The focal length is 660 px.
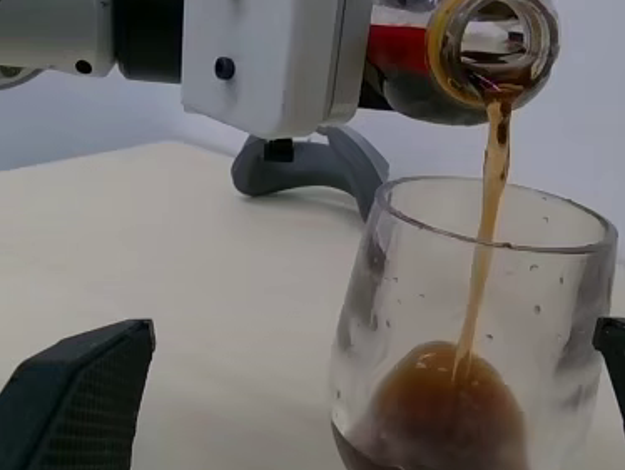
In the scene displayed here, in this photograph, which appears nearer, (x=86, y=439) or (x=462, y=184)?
(x=86, y=439)

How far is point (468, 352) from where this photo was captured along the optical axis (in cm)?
15.6

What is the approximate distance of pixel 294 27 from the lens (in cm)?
15.2

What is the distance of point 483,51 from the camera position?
0.550 ft

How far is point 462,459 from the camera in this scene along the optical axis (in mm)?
160

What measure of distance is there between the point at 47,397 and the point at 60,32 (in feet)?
0.53

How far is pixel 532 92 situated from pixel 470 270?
5.3 cm

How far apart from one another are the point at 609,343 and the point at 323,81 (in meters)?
0.09

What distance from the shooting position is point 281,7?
0.501ft

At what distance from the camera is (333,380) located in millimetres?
187

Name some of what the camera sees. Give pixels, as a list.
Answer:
- drink [485, 236]
- wine glass [472, 377]

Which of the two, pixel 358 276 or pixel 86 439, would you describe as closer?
pixel 86 439

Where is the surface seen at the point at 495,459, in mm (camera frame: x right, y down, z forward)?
(45, 56, 160)

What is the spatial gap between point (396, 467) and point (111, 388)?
10.3 cm

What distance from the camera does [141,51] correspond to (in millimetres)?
215

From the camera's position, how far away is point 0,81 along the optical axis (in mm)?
220

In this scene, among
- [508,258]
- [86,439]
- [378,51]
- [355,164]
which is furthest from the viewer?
[355,164]

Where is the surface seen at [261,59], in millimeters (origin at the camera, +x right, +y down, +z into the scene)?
(-12, -41, 159)
